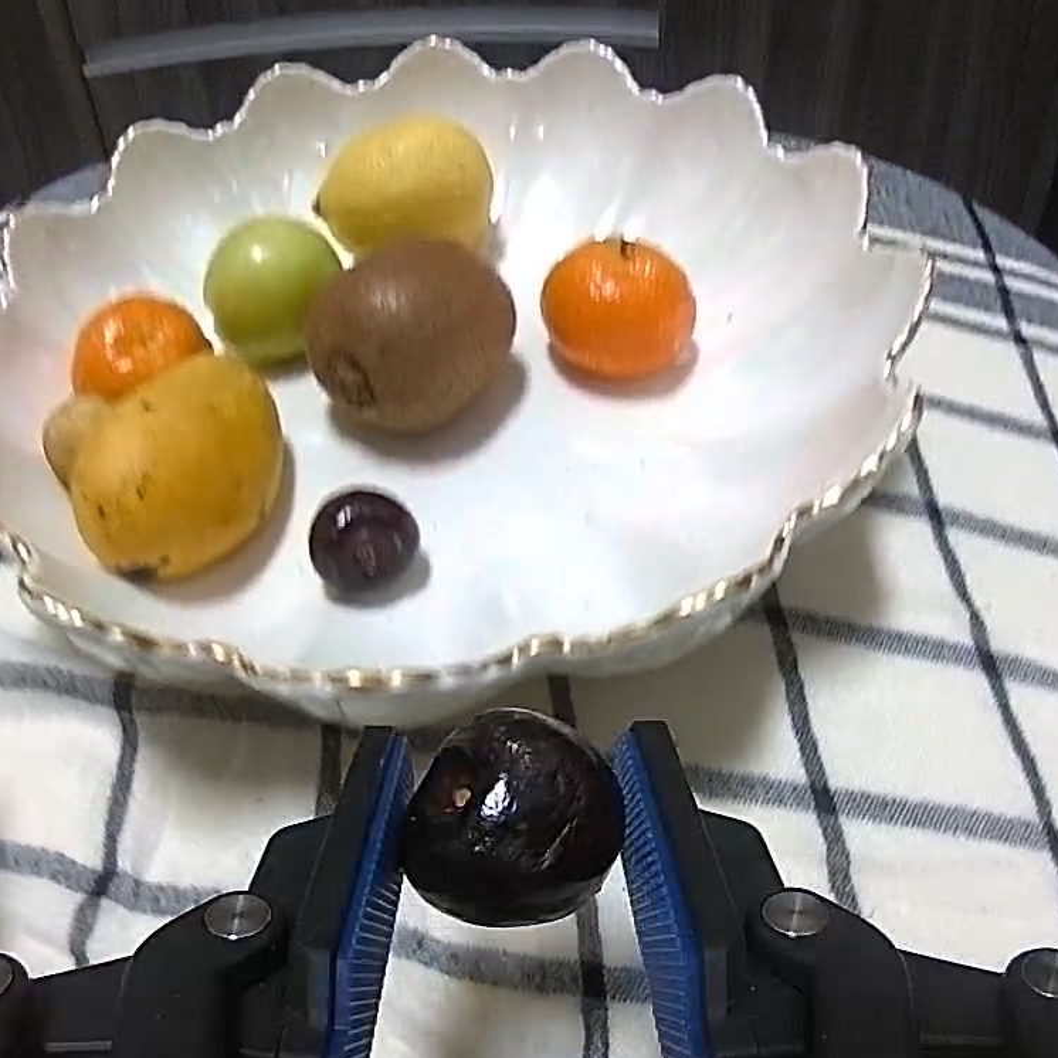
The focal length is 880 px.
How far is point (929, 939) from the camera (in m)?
0.164
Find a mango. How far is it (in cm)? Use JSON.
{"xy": [173, 465], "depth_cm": 19.8}
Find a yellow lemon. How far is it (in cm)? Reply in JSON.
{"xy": [410, 186], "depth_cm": 27.9}
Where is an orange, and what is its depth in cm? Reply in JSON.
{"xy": [138, 345], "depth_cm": 23.8}
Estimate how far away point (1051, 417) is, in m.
0.268
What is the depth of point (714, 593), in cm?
14.4
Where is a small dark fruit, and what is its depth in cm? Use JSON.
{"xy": [363, 543], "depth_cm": 21.2}
